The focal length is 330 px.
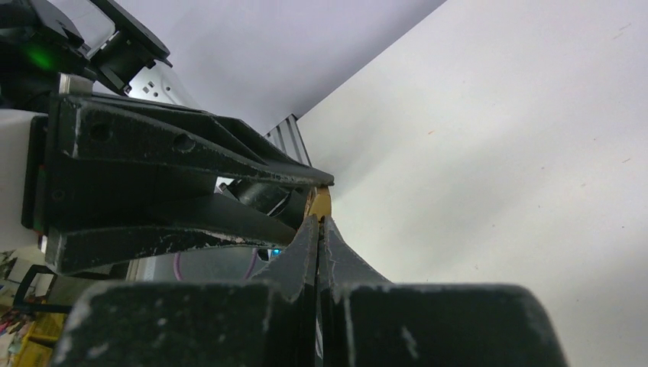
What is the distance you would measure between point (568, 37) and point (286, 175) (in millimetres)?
489

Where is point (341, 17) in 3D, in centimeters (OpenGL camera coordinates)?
(3.8, 34.2, -67.1)

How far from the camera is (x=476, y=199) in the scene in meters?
0.404

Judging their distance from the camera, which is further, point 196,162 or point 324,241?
point 196,162

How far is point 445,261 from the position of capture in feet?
1.266

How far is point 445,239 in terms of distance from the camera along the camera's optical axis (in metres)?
0.401

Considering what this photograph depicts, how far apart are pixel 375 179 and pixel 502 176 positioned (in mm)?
182

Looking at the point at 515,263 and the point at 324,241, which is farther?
the point at 515,263

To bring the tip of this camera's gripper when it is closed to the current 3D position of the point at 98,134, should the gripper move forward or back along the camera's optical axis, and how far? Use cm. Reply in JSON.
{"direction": "back", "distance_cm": 2.0}

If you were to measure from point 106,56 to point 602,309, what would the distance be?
1.991ft

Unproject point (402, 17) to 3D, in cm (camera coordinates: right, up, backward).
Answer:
(17.0, 35.6, -69.8)

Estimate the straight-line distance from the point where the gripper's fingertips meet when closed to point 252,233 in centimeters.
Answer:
4.7

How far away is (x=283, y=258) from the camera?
0.308 ft

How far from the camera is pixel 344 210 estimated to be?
527 mm

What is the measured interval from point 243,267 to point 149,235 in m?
0.456

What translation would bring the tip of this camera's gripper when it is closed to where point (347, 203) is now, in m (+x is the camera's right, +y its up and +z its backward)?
(0.041, -0.013, -0.380)

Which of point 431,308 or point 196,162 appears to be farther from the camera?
point 196,162

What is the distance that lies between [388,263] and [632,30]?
412mm

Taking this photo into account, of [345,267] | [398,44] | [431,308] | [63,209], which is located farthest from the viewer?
[398,44]

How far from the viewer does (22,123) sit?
0.128 m

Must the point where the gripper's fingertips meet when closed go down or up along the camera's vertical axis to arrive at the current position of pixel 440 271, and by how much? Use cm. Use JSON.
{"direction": "down", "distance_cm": 8.4}

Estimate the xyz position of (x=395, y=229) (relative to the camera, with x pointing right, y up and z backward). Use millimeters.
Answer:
(100, -61, -450)

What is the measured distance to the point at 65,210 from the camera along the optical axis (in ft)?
0.457

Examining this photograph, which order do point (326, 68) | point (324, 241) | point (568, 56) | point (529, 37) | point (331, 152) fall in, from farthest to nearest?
point (326, 68)
point (331, 152)
point (529, 37)
point (568, 56)
point (324, 241)

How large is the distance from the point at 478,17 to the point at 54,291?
11.617 ft

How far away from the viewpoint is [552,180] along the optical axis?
0.363 metres

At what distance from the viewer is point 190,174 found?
0.186 m
